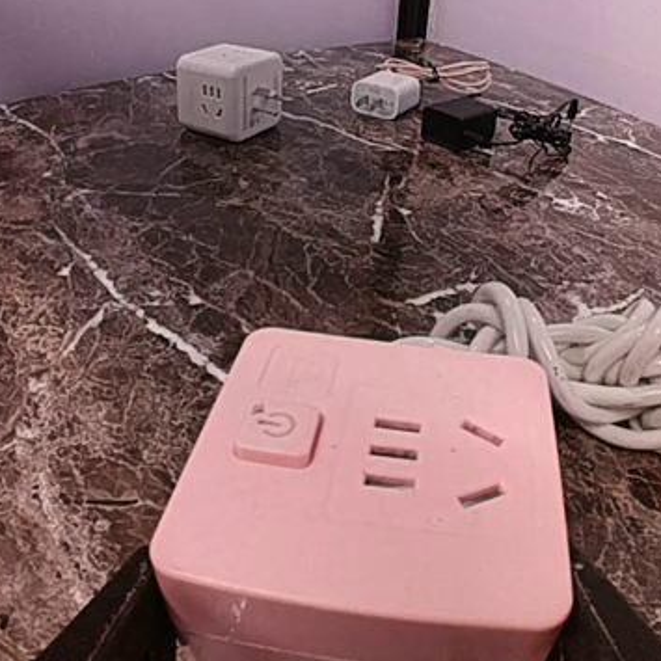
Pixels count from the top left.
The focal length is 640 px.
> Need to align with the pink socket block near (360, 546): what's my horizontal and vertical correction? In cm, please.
Right by 0.0 centimeters, up by 1.7 centimeters.
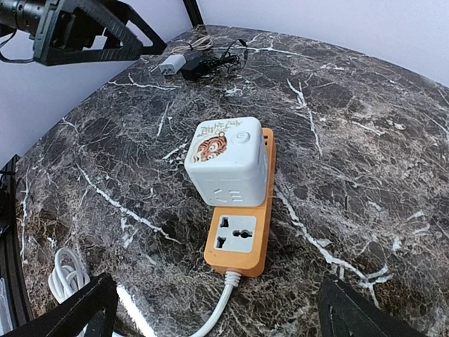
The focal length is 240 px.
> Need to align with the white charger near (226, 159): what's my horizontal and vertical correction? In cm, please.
Right by 0.6 centimeters, up by 1.9 centimeters.
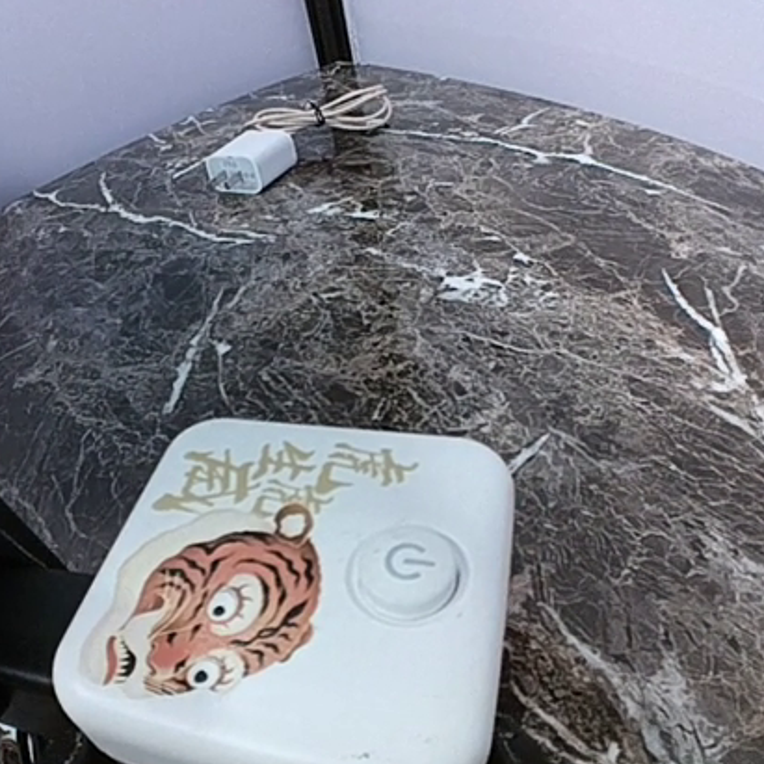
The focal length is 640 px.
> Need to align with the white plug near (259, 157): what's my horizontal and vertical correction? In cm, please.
Left by 2.3 centimeters, up by 8.0 centimeters.
